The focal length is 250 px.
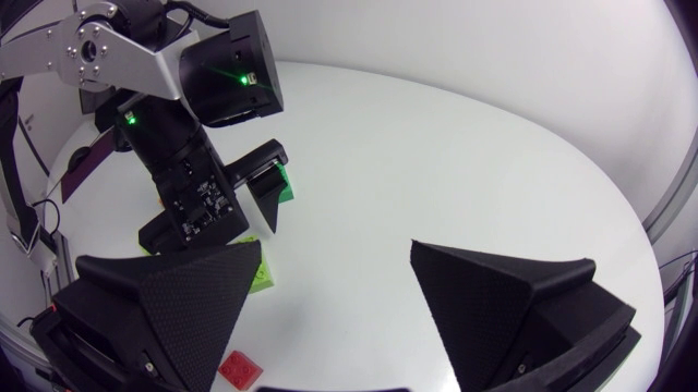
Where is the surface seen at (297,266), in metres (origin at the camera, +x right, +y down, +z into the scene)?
(-0.049, 0.095, 0.271)

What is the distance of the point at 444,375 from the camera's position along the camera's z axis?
0.172 metres

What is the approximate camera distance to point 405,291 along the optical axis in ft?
0.795

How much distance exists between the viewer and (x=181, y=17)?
878 millimetres

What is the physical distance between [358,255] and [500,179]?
26.8 centimetres

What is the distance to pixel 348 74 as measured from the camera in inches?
25.90

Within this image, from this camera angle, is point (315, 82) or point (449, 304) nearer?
point (449, 304)

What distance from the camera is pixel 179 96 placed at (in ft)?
0.384

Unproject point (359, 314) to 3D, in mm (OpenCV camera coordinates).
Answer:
(20, 134, 229)

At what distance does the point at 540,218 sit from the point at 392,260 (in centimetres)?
25.2

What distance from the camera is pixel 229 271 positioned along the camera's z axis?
8.0 cm

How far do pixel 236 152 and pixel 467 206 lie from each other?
39.5cm

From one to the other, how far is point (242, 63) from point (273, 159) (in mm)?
111

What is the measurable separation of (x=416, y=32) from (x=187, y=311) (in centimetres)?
67.7

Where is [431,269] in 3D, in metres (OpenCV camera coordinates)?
(0.036, 0.034, 0.090)

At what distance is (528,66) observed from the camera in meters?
0.417

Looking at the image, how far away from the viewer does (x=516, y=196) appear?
1.050ft

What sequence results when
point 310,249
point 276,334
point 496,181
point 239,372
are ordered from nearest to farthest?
point 239,372, point 276,334, point 310,249, point 496,181

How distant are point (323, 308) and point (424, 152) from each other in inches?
11.56

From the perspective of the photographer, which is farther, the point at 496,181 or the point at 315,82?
the point at 315,82

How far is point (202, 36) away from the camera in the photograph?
91.0cm

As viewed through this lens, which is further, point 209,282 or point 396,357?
point 396,357

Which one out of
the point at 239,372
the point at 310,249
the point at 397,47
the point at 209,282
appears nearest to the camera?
the point at 209,282
